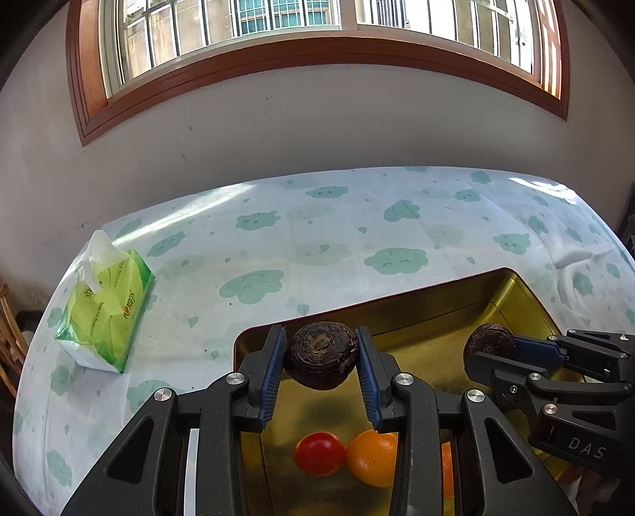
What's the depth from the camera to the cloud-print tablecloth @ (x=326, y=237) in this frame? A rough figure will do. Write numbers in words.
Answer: twenty-nine centimetres
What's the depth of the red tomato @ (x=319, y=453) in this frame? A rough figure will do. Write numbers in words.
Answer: eleven centimetres
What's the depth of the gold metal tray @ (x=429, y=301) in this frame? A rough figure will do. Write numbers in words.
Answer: eighteen centimetres
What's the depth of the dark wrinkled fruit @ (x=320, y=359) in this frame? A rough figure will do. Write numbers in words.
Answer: ten centimetres
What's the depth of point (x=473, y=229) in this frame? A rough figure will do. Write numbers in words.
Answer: twenty-nine centimetres
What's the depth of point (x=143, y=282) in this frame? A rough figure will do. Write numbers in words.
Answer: twenty-three centimetres
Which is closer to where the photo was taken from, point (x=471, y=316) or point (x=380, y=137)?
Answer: point (x=471, y=316)
